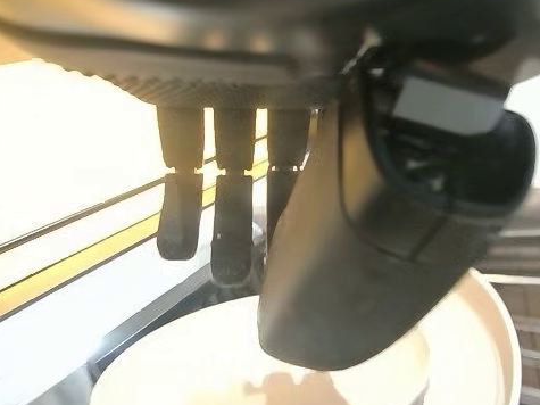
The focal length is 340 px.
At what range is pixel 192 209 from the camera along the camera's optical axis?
0.135 metres

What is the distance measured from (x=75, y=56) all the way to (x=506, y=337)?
219 mm

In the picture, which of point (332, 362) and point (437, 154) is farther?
point (332, 362)

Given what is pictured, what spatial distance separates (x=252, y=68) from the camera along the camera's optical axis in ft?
0.199

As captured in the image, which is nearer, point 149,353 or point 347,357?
point 347,357

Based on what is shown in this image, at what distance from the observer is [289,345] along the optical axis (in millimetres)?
87

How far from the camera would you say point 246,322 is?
26.4 centimetres

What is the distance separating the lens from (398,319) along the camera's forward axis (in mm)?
69

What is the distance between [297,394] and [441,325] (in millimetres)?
97

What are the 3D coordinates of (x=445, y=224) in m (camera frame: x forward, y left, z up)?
(0.052, -0.026, -0.003)

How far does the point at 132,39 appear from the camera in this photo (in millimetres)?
54

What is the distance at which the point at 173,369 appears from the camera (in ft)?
0.757

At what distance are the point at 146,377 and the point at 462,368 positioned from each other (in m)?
0.187

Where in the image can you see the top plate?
(227, 388)

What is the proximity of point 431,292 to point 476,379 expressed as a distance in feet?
0.529

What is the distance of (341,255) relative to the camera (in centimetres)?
6.4

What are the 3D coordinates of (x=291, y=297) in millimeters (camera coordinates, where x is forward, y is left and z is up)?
(78, -5, -22)

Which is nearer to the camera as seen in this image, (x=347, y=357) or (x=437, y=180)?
(x=437, y=180)
